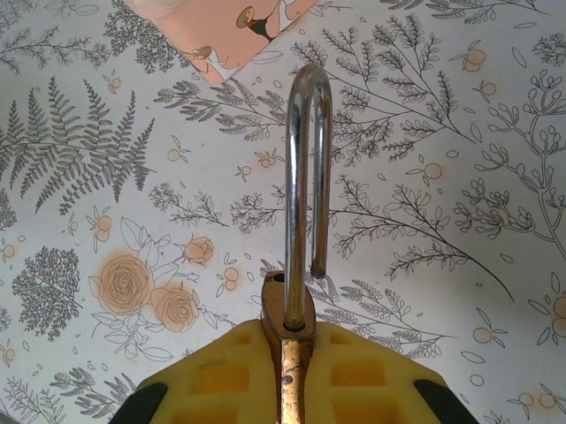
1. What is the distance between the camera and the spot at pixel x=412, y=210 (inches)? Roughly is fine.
Seen from the camera, the spot at pixel x=412, y=210 lies at a depth of 8 inches.
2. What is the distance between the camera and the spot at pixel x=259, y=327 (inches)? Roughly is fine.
Seen from the camera, the spot at pixel x=259, y=327 lies at a depth of 3 inches.
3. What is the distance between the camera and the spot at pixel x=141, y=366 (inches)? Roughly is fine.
Seen from the camera, the spot at pixel x=141, y=366 lies at a depth of 8 inches.
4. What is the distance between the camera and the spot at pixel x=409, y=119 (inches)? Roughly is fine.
Seen from the camera, the spot at pixel x=409, y=119 lies at a depth of 8 inches.
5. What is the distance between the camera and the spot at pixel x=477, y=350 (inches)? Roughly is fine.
Seen from the camera, the spot at pixel x=477, y=350 lies at a depth of 7 inches.
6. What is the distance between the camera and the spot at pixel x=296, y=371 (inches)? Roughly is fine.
Seen from the camera, the spot at pixel x=296, y=371 lies at a depth of 3 inches.
